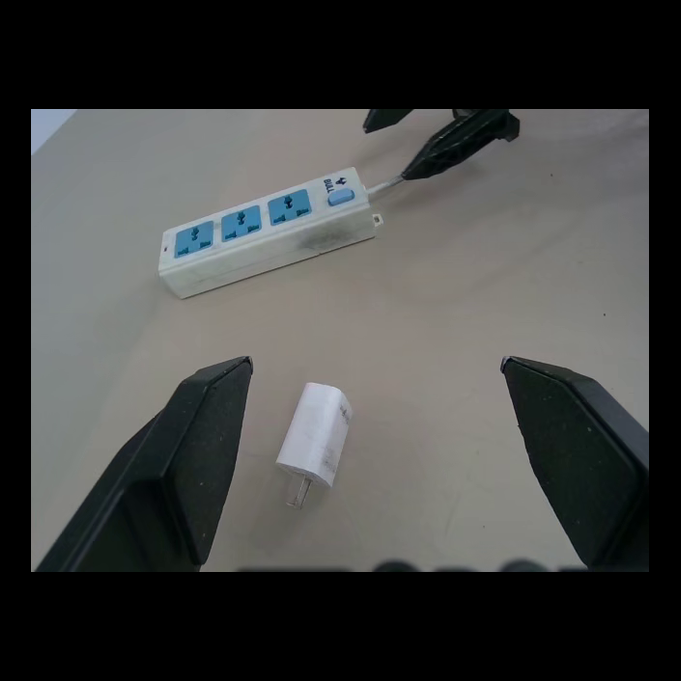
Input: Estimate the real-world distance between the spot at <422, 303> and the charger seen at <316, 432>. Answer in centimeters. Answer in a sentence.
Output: They're about 12.0 cm apart.
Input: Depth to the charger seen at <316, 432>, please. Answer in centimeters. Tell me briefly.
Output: Close to 18.8 cm.
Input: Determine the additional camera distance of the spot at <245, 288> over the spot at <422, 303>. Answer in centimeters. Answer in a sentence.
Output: The gap is 5.3 cm.
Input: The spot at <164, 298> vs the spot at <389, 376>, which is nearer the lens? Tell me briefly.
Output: The spot at <389, 376>.
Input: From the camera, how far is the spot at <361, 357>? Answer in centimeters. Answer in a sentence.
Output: The depth is 24.5 cm.
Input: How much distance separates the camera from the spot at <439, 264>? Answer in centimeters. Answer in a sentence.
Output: The camera is 27.2 cm from the spot at <439, 264>.
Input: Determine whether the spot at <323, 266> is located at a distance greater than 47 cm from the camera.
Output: no
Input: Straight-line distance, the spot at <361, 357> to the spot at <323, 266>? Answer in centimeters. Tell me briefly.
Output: About 9.2 cm apart.
